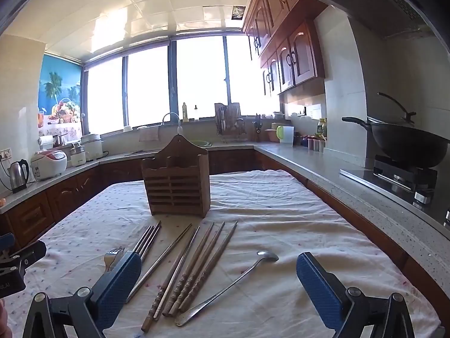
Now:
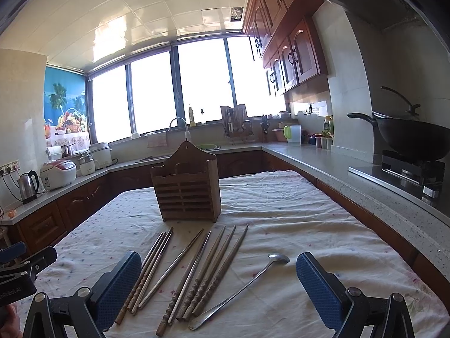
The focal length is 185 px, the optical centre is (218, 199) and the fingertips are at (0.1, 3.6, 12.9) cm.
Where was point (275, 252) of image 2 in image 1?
[264, 250]
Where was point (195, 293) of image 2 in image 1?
[182, 288]
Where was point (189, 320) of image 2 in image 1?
[175, 315]
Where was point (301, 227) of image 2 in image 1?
[291, 226]
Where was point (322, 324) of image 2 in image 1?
[315, 323]
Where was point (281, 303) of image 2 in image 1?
[271, 301]
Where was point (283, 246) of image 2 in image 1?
[272, 244]
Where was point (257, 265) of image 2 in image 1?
[245, 262]
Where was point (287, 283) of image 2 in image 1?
[277, 281]
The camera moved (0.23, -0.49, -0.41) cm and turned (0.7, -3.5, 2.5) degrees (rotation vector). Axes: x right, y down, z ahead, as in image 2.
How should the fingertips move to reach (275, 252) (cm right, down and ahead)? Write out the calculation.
Match in image 1: (264, 250)
Lens distortion: small
Corrected for the turn = (264, 250) rotated by (-0.7, 3.5, -2.5) degrees = (279, 251)
Parallax in x = 279 - 275 = 4 px, too small to triangulate
Depth by eye: about 28.4 cm
Right of the camera: about 9.4 cm
Down from the camera: about 8.8 cm
From the fingertips = (right, down, depth) - fingertips = (9.4, 8.8, 28.4) - (0.1, 3.6, 12.9) = (9.3, 5.2, 15.5) cm
Between the fingers? no
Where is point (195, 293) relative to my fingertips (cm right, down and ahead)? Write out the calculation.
Match in image 1: (182, 288)
Lens distortion: too large to triangulate
Depth by eye: about 22.2 cm
Right of the camera: about -3.0 cm
Down from the camera: about 12.5 cm
From the fingertips = (right, down, depth) - fingertips = (-3.0, 12.5, 22.2) - (0.1, 3.6, 12.9) = (-3.1, 8.9, 9.3) cm
Between the fingers? no
